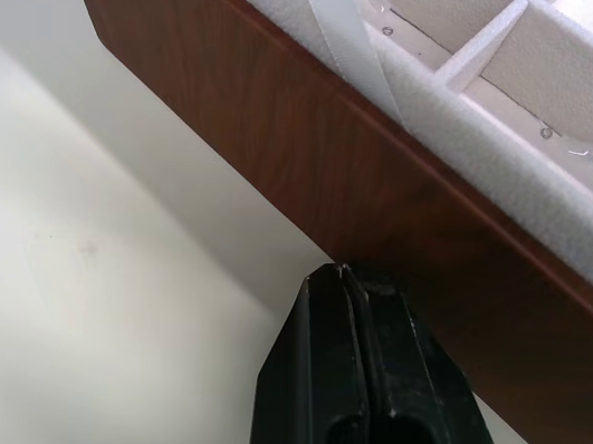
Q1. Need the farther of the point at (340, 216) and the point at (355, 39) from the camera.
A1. the point at (340, 216)

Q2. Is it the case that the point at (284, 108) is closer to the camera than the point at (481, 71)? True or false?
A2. true

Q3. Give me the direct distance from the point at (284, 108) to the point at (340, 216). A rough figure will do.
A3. approx. 0.02 metres

